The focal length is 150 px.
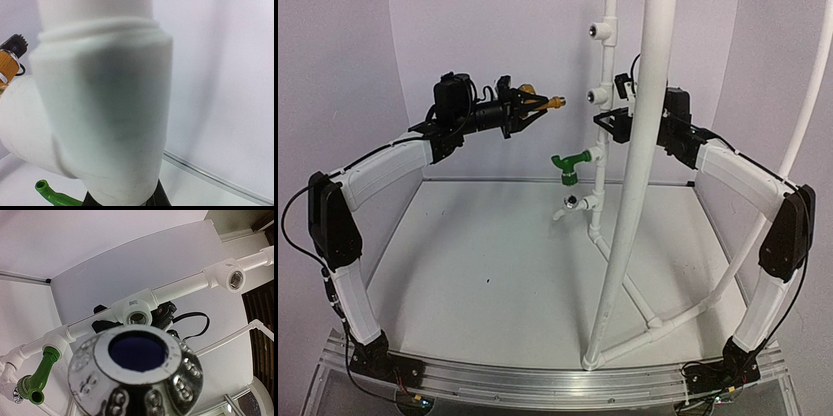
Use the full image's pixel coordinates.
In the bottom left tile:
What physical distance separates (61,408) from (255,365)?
298.7 centimetres

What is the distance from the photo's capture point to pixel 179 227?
2.154 ft

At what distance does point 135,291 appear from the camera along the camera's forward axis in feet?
2.287

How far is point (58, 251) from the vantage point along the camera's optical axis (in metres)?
0.518

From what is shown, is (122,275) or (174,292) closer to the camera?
(174,292)

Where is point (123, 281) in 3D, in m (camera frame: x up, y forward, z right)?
(0.138, 0.701, -0.047)

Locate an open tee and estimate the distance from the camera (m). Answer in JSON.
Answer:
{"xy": [136, 313], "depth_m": 0.194}

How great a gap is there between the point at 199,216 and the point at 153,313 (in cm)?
68.1

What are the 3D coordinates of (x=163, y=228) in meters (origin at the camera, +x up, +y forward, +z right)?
(0.415, 0.650, 0.155)

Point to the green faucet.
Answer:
(40, 379)

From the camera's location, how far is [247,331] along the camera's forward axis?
597 mm

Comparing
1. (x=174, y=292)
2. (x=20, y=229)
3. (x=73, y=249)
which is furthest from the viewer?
(x=73, y=249)

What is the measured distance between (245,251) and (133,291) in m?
1.313

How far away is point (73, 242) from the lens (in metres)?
0.508

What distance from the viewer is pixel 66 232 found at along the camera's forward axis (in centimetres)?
42.8

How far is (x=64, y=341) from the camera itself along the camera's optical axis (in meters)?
0.241

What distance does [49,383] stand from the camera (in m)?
0.465

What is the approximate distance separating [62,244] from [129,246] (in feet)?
1.106

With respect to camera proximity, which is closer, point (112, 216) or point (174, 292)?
point (174, 292)
